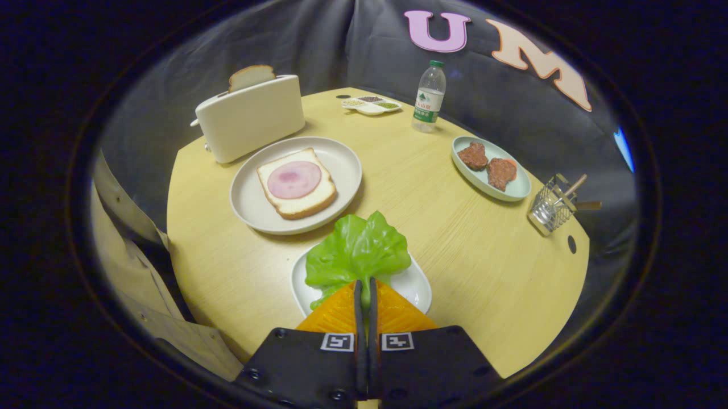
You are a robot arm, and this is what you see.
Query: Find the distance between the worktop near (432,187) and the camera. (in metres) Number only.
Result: 0.303
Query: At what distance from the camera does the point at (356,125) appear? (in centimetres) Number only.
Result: 41.2
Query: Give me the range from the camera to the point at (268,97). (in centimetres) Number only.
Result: 24.1
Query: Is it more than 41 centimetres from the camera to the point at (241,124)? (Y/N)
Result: N
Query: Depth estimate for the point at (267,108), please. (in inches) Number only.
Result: 10.2
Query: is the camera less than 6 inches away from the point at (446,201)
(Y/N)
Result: N
